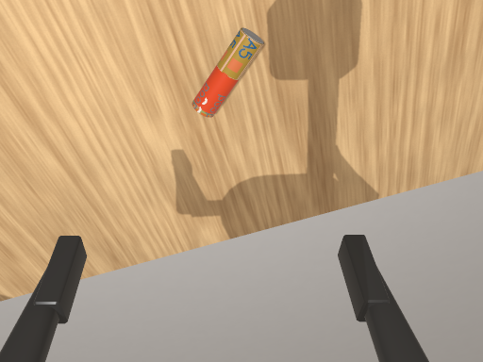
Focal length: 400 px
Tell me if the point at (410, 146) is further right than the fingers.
yes
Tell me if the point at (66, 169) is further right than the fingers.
no
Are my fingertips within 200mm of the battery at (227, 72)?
yes
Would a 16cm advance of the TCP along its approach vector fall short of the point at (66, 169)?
no
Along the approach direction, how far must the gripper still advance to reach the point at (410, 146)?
It's 13.2cm.
